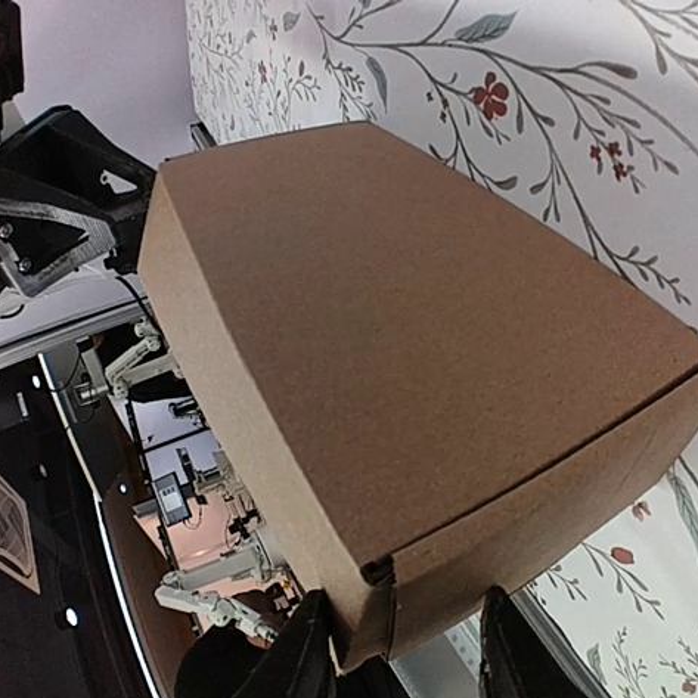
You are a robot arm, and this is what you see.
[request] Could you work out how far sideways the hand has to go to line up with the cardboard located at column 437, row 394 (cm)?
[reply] 0.6 centimeters right
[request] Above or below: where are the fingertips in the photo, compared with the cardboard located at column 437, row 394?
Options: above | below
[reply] below
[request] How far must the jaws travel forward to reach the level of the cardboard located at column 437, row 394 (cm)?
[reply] 1.6 centimeters
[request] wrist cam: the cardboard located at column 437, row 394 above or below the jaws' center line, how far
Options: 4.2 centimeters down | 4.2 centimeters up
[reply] 4.2 centimeters up
